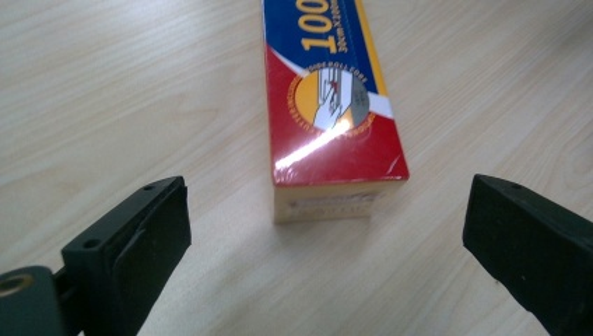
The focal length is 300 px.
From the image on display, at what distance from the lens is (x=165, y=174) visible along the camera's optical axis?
160 mm

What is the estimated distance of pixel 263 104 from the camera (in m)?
0.184

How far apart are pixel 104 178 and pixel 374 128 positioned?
0.449 ft

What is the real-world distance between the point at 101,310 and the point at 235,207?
0.096 m

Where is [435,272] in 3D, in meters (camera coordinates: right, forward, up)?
(0.070, 0.152, -0.052)

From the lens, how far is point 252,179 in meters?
0.163

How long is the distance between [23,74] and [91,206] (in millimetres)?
98

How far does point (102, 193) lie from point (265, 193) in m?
0.082

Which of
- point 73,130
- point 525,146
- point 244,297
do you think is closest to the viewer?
point 244,297

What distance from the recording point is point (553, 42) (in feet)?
0.755

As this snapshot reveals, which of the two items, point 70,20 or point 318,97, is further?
point 70,20

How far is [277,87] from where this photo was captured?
0.124 metres

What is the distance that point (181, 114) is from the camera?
17.6cm

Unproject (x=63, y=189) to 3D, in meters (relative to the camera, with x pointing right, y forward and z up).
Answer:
(-0.118, 0.152, -0.011)

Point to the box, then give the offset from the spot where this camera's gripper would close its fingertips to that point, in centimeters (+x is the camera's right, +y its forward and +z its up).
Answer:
(333, 105), offset (0.5, 1.0, 3.3)

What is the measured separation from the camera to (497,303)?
0.488ft

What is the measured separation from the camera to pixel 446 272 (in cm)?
15.2

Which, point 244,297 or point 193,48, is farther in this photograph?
point 193,48
